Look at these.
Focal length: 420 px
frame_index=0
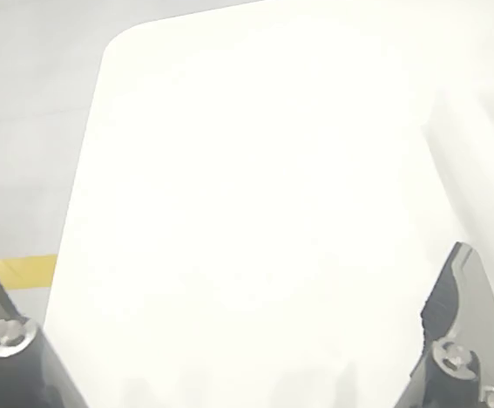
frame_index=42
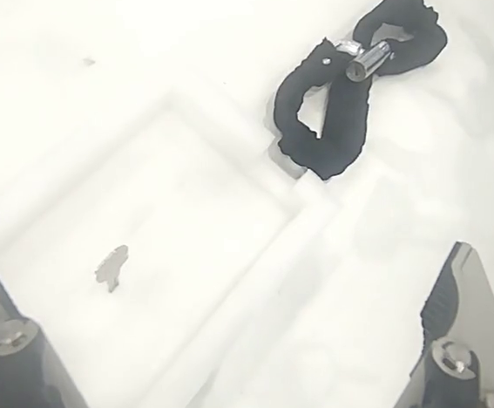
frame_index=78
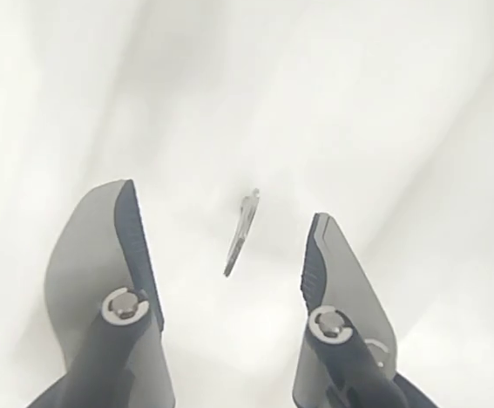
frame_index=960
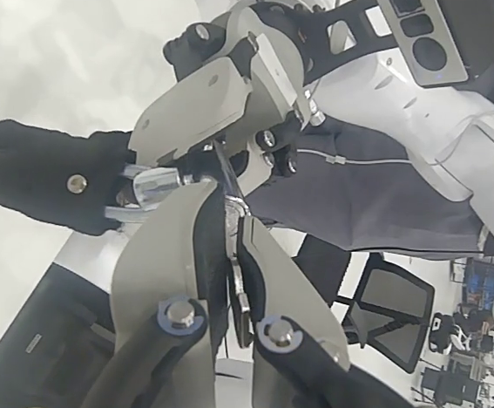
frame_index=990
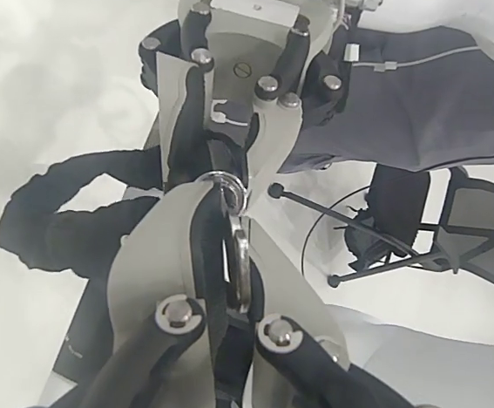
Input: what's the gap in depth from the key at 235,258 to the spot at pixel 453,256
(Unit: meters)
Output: 1.455 m
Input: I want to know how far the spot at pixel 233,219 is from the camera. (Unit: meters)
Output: 0.122 m
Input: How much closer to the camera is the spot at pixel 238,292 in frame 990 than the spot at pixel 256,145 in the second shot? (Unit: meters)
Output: 0.227 m
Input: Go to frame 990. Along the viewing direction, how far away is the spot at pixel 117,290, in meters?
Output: 0.101 m
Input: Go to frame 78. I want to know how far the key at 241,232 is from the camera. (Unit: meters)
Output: 0.189 m
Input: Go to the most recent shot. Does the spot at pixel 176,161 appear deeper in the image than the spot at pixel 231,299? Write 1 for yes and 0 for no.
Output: 1
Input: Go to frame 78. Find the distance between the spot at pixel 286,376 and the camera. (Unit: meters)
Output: 0.222 m
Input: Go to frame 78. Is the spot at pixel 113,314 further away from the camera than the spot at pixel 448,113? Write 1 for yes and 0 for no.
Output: 0
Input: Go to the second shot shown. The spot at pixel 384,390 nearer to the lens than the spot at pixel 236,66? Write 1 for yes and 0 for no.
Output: 1
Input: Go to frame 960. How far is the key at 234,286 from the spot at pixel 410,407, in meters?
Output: 0.053 m
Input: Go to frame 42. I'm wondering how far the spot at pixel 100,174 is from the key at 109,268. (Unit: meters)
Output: 0.071 m
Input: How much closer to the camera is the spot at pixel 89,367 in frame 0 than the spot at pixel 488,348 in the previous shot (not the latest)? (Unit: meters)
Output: 4.704 m
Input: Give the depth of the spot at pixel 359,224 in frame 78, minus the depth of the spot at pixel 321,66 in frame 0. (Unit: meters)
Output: -0.220 m
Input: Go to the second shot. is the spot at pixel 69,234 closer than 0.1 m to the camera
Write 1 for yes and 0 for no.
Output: 0
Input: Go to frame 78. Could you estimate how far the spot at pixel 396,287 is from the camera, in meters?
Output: 0.210 m
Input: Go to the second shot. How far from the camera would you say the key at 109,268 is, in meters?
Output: 0.261 m
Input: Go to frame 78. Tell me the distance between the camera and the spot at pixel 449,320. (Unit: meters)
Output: 0.221 m
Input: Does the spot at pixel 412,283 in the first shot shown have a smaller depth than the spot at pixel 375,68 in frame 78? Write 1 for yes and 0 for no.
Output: 0
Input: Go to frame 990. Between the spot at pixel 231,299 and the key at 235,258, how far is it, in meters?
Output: 0.011 m
